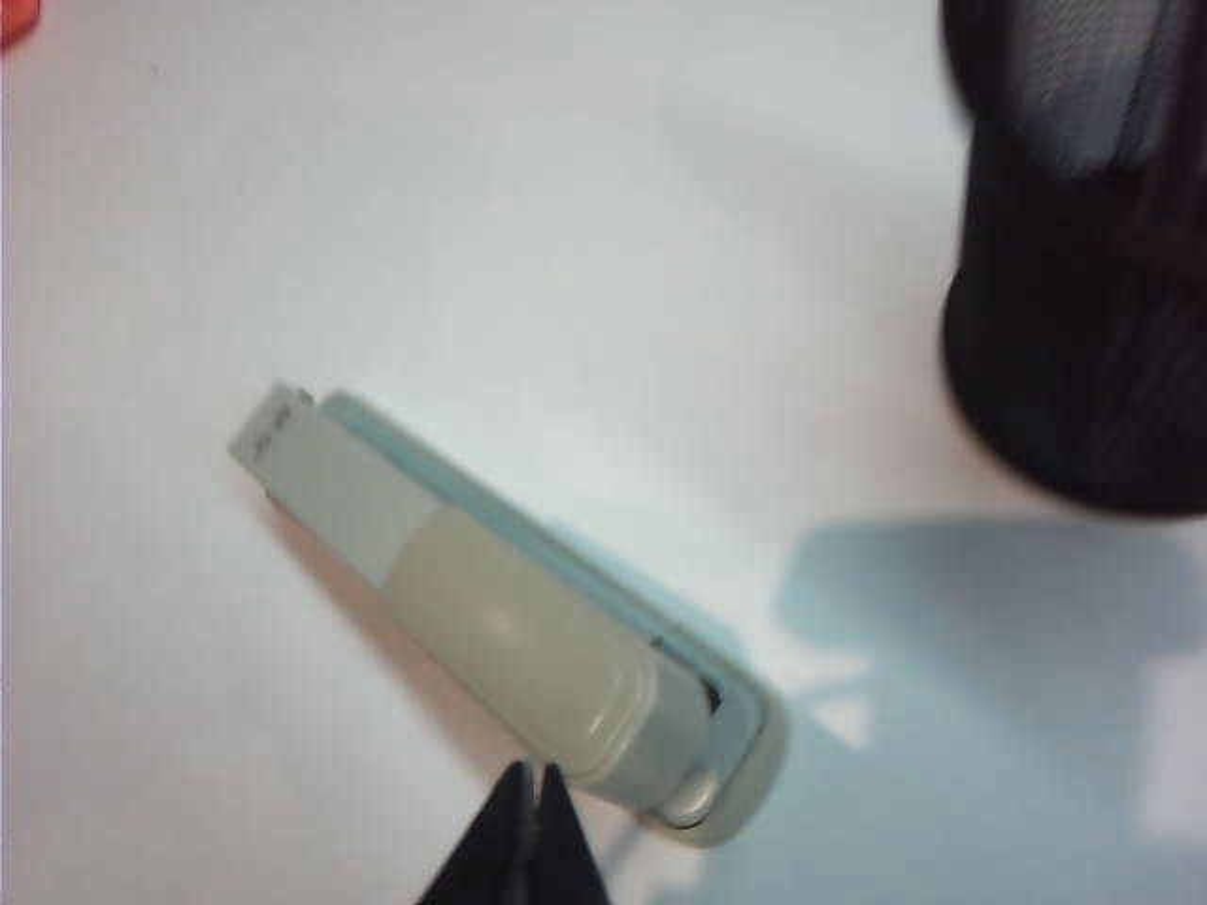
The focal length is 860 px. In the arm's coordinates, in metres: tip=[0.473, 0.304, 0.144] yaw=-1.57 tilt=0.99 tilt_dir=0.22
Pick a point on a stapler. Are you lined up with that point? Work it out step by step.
Stapler: at (651, 724)
Spot straight below the gripper: (727, 804)
Offset right in the image ≈ -0.003 m
Offset up in the image ≈ 0.011 m
Image right, in the arm's axes = (cos(yaw), sin(yaw)) = (cos(-1.57), sin(-1.57)) = (0.001, -1.000)
Image up, in the arm's axes = (-sin(yaw), cos(yaw)) = (1.000, 0.001)
Move = offset right × image right + offset up × image up = -0.003 × (0.001, -1.000) + 0.011 × (1.000, 0.001) = (0.011, 0.003) m
Target = tip + move = (0.473, 0.304) + (0.011, 0.003) = (0.484, 0.307) m
Distance to move = √(0.011² + 0.003²) = 0.011 m
Lined up (within 0.02 m)? 0.011 < 0.02, so yes
